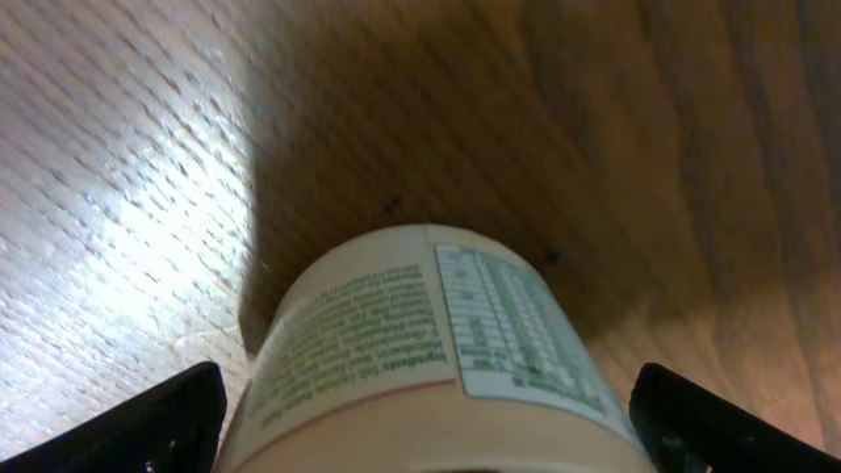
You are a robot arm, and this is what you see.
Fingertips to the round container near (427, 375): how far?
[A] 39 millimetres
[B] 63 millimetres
A
